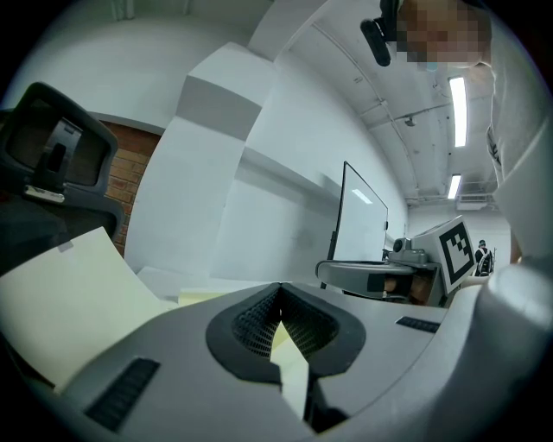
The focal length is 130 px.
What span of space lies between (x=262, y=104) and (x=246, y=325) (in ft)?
2.556

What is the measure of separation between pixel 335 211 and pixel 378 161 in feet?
5.404

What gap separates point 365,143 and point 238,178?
1983 mm

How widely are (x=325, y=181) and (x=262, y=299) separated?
1.067 metres

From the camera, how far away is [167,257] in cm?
45.5

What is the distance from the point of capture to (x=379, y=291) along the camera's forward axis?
100mm

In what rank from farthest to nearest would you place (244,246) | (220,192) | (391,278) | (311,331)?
(244,246), (220,192), (391,278), (311,331)

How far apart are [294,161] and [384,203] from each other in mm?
2107

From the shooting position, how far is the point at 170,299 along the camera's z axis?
0.950ft

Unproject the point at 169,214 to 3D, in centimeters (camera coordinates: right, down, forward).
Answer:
(-46.3, -2.0, 46.6)

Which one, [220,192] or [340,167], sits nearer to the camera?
[220,192]

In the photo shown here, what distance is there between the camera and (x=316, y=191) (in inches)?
41.88

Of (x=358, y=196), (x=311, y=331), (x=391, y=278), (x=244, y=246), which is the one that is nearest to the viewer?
(x=311, y=331)

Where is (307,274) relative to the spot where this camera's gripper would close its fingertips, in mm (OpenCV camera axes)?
(258, 452, 994)

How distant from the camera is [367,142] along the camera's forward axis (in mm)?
1638

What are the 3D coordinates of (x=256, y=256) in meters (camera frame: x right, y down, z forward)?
(-0.147, 0.260, 0.865)

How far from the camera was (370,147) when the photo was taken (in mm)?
1683

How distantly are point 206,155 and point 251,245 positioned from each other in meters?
0.596

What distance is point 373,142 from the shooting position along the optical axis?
180.7cm

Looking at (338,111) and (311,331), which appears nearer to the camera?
(311,331)

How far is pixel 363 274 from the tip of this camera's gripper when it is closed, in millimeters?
79

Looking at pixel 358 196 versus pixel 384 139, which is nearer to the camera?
pixel 358 196

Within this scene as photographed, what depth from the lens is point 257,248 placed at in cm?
87.0

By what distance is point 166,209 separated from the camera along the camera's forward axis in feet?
1.501

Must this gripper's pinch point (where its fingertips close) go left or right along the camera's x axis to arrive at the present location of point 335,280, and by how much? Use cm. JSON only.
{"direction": "right", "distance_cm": 5.7}

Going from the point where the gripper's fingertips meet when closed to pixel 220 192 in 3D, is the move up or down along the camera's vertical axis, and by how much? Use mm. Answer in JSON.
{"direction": "up", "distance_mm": 177}

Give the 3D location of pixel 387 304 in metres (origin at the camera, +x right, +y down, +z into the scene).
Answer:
(0.066, 0.051, 0.056)
